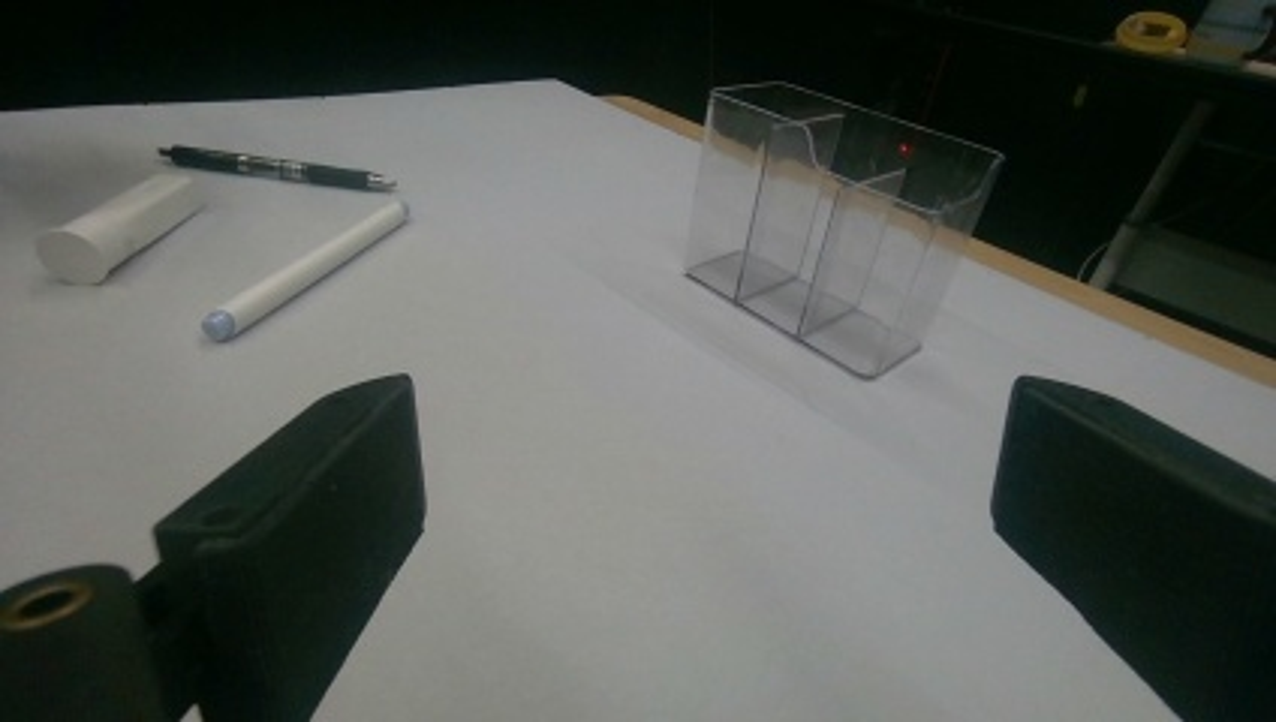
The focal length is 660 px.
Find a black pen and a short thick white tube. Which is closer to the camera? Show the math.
Black pen: pixel (278, 169), depth ≈ 41.3 cm
Short thick white tube: pixel (115, 227), depth ≈ 30.5 cm
Compare the depths: 30.5 < 41.3
Closer: short thick white tube
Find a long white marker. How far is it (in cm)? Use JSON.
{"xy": [308, 269], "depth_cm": 31.4}
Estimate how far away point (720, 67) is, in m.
1.65
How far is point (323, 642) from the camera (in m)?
0.07
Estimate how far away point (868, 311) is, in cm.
29.6
